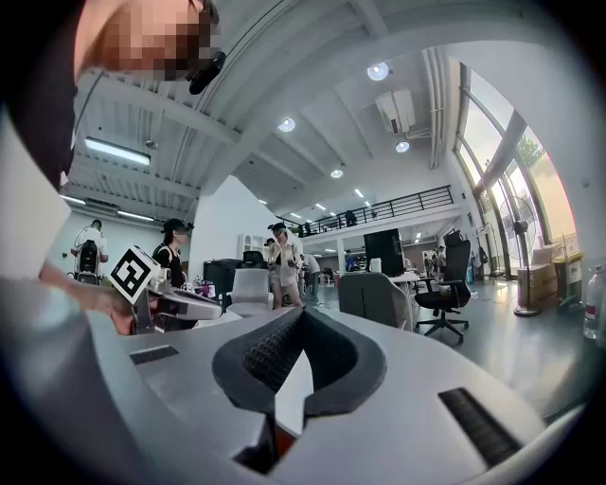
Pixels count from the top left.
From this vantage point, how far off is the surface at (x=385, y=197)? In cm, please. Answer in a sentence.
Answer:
Along the camera's viewing axis, the surface at (x=385, y=197) is 551.8 centimetres out.
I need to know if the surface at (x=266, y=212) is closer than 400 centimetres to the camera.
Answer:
No.
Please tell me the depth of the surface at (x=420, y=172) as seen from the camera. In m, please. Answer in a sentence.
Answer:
The surface at (x=420, y=172) has a depth from the camera of 4.554 metres.
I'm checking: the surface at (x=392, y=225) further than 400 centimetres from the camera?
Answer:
Yes.
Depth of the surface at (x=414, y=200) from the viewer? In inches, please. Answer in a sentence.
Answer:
From the viewpoint of this photo, the surface at (x=414, y=200) is 187.7 inches away.
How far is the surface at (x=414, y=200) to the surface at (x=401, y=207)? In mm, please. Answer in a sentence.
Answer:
The real-world distance between the surface at (x=414, y=200) and the surface at (x=401, y=207) is approximately 584 millimetres.
